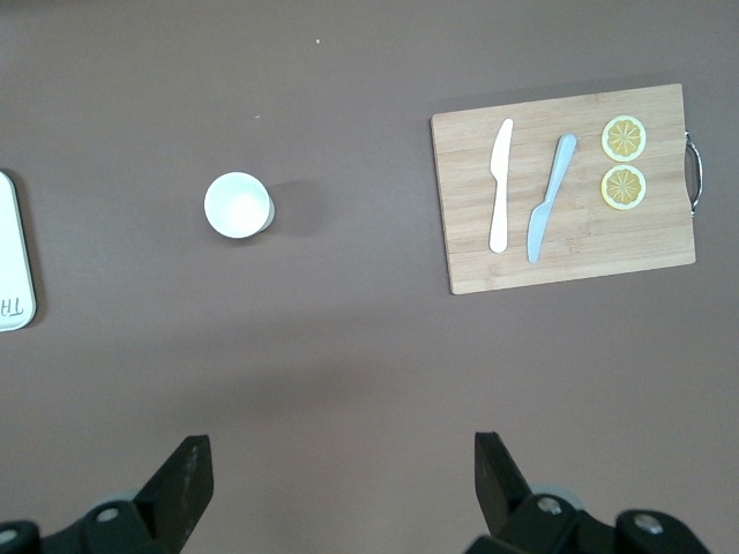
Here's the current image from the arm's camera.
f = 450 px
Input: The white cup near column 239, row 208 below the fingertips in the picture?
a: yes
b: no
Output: b
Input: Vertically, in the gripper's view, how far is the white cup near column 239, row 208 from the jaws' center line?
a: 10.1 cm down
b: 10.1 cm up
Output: b
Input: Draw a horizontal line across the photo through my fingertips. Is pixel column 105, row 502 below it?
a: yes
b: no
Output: a
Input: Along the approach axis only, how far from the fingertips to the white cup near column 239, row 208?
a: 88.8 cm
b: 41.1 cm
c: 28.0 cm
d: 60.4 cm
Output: b
